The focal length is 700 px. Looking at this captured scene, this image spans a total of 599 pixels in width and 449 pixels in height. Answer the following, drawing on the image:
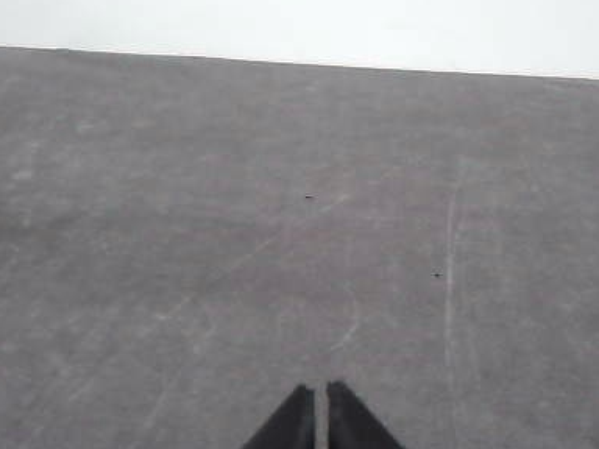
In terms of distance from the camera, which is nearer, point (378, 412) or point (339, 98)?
point (378, 412)

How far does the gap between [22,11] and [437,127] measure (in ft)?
1.347

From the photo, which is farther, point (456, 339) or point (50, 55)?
point (50, 55)

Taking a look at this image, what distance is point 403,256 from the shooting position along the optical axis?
400 mm

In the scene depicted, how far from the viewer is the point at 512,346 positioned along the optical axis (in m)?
0.334

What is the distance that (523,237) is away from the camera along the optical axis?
1.400 feet

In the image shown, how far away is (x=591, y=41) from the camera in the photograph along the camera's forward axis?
27.00 inches

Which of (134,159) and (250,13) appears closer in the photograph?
(134,159)

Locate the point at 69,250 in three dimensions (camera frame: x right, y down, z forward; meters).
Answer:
(-0.125, 0.014, 0.389)

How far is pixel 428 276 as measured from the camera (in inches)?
15.10

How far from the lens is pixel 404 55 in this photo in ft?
2.294

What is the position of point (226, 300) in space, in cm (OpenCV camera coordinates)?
(-3.7, 3.8, 35.5)

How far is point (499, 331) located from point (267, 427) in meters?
0.260

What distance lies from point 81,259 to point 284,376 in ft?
0.462

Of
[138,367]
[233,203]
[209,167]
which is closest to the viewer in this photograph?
[138,367]

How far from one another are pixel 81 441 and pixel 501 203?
30.6 centimetres

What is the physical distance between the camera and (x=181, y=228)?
1.364 feet

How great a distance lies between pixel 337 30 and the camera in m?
0.690

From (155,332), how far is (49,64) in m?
0.416

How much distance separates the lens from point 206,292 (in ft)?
1.185

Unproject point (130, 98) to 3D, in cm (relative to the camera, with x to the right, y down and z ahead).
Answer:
(-14.1, -10.5, 59.7)

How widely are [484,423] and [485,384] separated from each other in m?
0.024

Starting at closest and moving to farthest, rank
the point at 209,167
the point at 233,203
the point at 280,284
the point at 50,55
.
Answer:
the point at 280,284 < the point at 233,203 < the point at 209,167 < the point at 50,55
